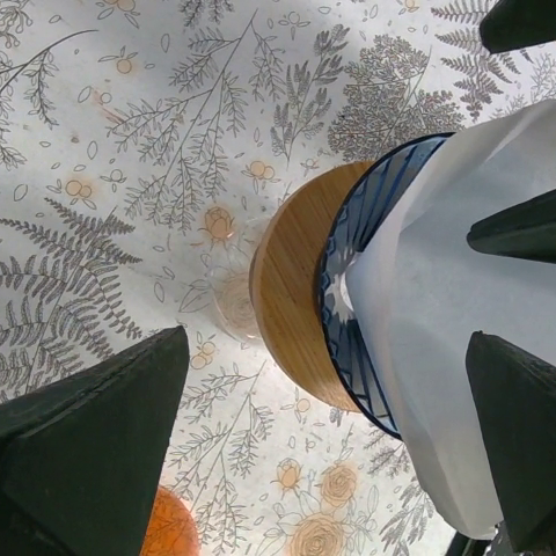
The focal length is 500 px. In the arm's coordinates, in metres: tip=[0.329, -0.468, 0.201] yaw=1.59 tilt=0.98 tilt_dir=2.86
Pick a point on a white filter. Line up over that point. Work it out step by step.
White filter: pixel (421, 301)
Spot straight below the gripper: (287, 337)
Gap right in the image ≈ 0.022 m
Gap up in the image ≈ 0.014 m
Image right, in the arm's axes = (cos(yaw), sin(yaw)) = (cos(1.59), sin(1.59)) = (-0.019, 1.000)
Image up, in the arm's axes = (-sin(yaw), cos(yaw)) = (-1.000, -0.019)
Move = gap right * image right + gap up * image up = 0.022 * (-0.019, 1.000) + 0.014 * (-1.000, -0.019) = (-0.014, 0.022) m
Goal = tip + move = (0.329, -0.468) + (-0.014, 0.022) = (0.315, -0.446) m
Distance to move = sqrt((-0.014)^2 + 0.022^2) = 0.026 m
Already lined up (within 0.02 m)? 0.026 >= 0.02, so no
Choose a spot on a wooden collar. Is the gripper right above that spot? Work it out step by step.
Wooden collar: pixel (293, 290)
Spot straight below the gripper: (287, 337)
Gap right in the image ≈ 0.001 m
Gap up in the image ≈ 0.018 m
Image right, in the arm's axes = (cos(yaw), sin(yaw)) = (cos(1.59), sin(1.59)) = (-0.019, 1.000)
Image up, in the arm's axes = (-sin(yaw), cos(yaw)) = (-1.000, -0.019)
Move = gap right * image right + gap up * image up = 0.001 * (-0.019, 1.000) + 0.018 * (-1.000, -0.019) = (-0.018, 0.001) m
Goal = tip + move = (0.329, -0.468) + (-0.018, 0.001) = (0.311, -0.467) m
Distance to move = sqrt((-0.018)^2 + 0.001^2) = 0.018 m
Lined up (within 0.02 m)? 0.018 < 0.02, so yes
